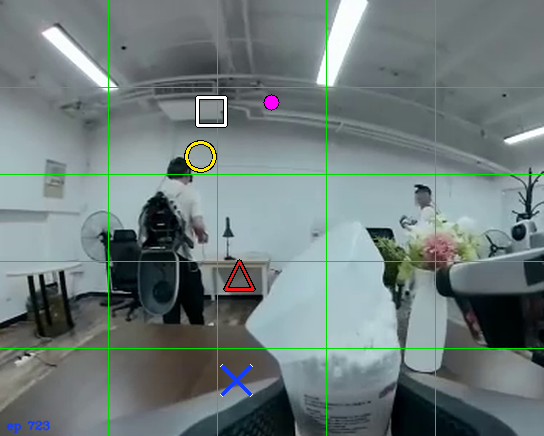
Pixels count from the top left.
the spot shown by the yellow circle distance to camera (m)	3.5
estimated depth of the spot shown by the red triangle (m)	3.3
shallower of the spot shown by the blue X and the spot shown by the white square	spot shown by the blue X
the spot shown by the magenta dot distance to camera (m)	3.4
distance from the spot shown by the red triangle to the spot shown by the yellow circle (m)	1.9
